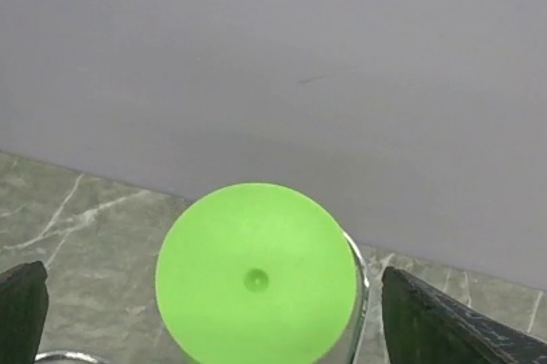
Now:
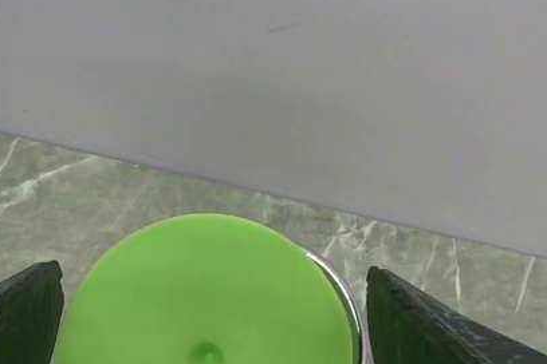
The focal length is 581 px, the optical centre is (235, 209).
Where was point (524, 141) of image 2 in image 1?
[518, 177]
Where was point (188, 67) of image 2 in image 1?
[231, 112]
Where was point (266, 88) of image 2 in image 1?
[295, 131]
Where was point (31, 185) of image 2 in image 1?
[92, 213]
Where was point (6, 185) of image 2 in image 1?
[71, 213]
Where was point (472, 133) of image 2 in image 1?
[472, 170]
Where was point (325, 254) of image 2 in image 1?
hidden
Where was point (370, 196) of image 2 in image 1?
[387, 229]
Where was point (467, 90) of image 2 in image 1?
[464, 132]
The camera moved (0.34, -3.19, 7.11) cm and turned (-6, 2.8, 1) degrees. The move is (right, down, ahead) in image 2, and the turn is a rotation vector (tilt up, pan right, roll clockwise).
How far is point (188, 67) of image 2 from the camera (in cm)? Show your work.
Same point in image 1: (231, 112)
Lens distortion: small
With the camera's turn undone = (231, 112) rotated by (6, -2.8, -1) degrees = (200, 48)
Shift in y = 48 - 67 = -19 px
Pixels from centre = 48 - 209 = -161 px
Depth = (focal length * move down - pixels from centre * move ahead) / shift = (581 * (-3.19) - (-161) * 7.11) / (-19) = (-1853.39 - (-1144.71)) / (-19) = -708.68 / (-19) = 37.3 cm
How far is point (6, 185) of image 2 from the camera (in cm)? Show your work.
Same point in image 1: (71, 213)
Lens distortion: small
With the camera's turn undone = (71, 213) rotated by (6, -2.8, -1) degrees = (39, 155)
Shift in x = 39 - 6 = 33 px
Pixels from centre = 39 - 235 = -196 px
Depth = (focal length * move right - pixels from centre * move ahead) / shift = (581 * 0.34 - (-196) * 7.11) / 33 = (197.54 - (-1393.56)) / 33 = 1591.1 / 33 = 48.2 cm
